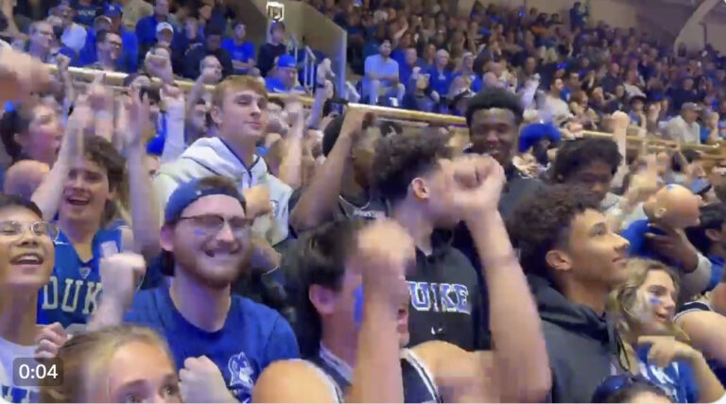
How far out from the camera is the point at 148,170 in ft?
7.00

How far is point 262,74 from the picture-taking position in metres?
6.40

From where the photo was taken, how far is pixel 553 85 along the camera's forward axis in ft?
25.6

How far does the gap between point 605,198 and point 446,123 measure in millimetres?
2589

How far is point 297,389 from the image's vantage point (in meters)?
1.30

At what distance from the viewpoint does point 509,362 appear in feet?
5.01

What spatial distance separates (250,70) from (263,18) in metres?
2.31

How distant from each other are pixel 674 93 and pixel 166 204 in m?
9.01

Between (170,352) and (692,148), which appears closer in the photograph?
(170,352)

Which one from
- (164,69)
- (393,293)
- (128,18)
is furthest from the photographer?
(128,18)

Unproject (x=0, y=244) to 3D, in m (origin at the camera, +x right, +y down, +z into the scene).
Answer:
(-0.67, 0.08, 1.58)

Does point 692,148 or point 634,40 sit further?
point 634,40

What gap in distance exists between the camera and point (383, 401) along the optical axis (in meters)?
1.28

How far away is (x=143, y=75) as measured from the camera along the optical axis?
11.4 feet

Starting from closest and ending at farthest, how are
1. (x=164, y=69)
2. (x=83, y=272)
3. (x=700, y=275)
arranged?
1. (x=83, y=272)
2. (x=700, y=275)
3. (x=164, y=69)

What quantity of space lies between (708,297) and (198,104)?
1.86m

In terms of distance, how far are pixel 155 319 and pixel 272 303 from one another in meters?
0.40

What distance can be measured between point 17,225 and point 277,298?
0.58m

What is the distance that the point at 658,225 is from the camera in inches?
97.4

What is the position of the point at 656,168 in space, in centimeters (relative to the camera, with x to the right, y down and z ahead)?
(112, -13, 324)

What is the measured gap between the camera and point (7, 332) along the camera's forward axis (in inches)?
60.6

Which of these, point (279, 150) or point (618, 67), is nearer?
point (279, 150)

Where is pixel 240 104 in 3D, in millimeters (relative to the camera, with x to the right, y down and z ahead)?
(-348, -278, 2424)
